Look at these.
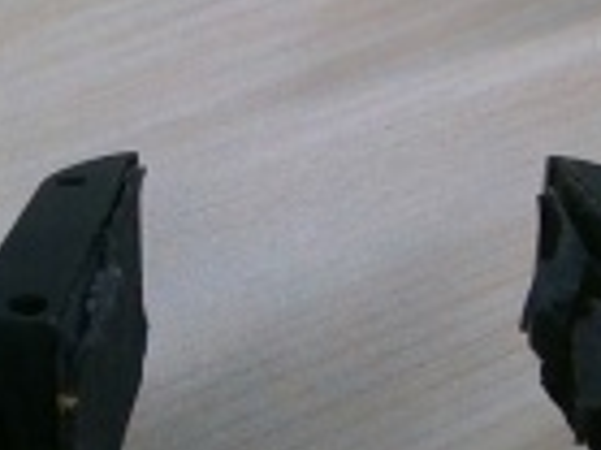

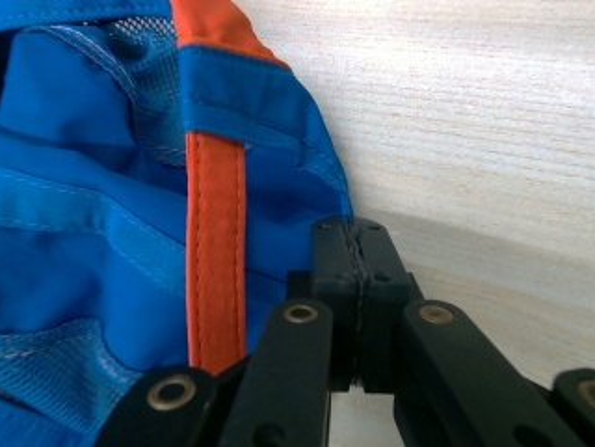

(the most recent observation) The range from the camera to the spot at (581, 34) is 10 cm.
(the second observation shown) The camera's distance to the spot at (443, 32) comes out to 12 cm.
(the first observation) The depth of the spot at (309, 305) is 14 cm.
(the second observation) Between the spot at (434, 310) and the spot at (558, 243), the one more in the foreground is the spot at (434, 310).
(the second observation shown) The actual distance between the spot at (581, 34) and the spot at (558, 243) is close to 5 cm.
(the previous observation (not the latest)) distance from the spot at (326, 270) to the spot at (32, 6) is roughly 7 cm
